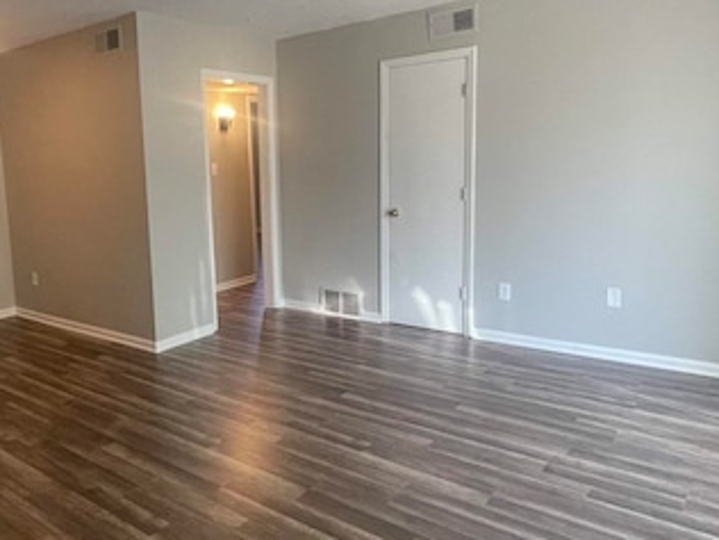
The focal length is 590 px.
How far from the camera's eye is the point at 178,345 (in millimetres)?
4538

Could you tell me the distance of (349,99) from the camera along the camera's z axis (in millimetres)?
5134

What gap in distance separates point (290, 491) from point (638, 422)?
1933mm

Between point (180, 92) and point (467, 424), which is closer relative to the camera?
point (467, 424)

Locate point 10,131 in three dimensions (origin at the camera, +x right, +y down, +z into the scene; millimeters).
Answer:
(-3283, -1303, 4946)

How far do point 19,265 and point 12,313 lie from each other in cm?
51

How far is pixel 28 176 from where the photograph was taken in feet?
16.2

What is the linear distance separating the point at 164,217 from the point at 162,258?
318mm

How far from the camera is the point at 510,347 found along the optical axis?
4.69 m

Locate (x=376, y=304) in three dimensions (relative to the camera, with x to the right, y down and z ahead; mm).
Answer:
(84, 292, 5356)

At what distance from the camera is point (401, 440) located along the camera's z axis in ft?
10.3

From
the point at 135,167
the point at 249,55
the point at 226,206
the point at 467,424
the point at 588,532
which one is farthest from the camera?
the point at 226,206

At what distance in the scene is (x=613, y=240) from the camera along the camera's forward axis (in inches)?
169

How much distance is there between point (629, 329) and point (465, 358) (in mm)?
1050

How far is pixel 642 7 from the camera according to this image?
3968 millimetres

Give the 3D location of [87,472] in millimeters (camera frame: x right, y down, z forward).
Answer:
(-1314, 968, 2652)

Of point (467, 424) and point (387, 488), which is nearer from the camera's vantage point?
point (387, 488)

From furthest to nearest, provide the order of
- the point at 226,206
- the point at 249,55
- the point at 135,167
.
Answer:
the point at 226,206
the point at 249,55
the point at 135,167

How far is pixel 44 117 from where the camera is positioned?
4652 mm

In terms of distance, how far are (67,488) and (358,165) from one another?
354 centimetres

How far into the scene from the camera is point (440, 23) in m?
4.60

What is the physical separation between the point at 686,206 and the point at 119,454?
11.9ft

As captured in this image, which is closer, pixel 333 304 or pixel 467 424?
pixel 467 424
